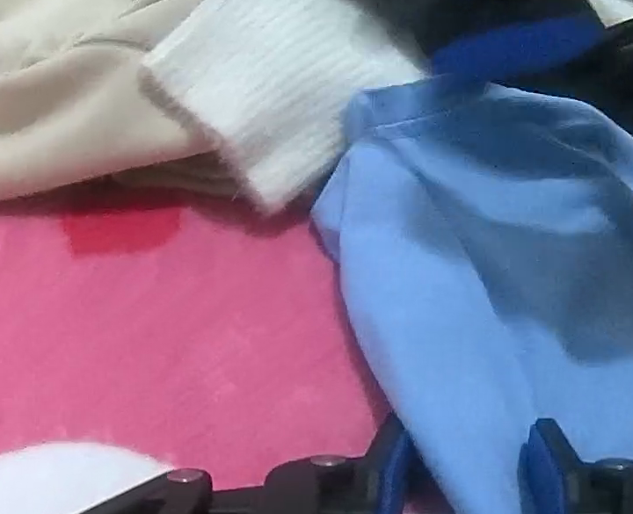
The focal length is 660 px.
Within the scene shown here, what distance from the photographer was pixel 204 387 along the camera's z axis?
0.540 ft

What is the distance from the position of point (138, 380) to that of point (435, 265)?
3.23 inches

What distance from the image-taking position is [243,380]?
0.168 m

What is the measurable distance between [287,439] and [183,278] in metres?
0.065

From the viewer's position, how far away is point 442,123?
7.99 inches

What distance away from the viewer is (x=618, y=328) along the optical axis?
16.0 centimetres

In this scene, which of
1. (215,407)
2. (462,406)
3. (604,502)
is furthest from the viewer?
(215,407)

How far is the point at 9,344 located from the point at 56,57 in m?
0.105

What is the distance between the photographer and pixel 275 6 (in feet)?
0.733

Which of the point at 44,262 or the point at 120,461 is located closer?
the point at 120,461

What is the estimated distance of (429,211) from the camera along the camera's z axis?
6.92 inches

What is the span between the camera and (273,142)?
217mm

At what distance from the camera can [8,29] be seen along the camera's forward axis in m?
0.246

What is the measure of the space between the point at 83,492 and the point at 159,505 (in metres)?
0.059

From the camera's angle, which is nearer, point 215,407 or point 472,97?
point 215,407

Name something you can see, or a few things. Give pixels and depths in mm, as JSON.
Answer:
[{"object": "pink bedspread", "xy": [51, 313], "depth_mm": 177}, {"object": "white ribbed knit", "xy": [279, 83], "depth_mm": 217}, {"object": "light blue garment", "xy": [551, 260], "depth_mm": 168}]

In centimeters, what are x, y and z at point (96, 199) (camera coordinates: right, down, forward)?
(-7.9, -2.0, 22.3)

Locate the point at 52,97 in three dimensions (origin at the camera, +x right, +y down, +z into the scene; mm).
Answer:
(-96, -55, 215)
